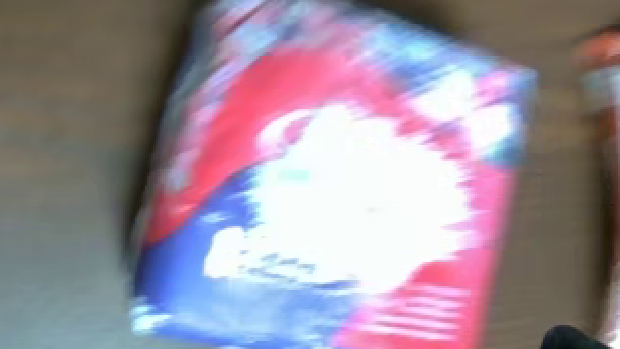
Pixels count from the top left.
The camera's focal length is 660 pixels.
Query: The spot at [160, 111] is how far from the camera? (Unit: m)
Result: Maybe 0.256m.
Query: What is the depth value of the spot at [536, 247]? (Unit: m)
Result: The spot at [536, 247] sits about 0.329m away.
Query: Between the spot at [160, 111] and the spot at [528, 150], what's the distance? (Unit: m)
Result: The distance is about 0.173m.
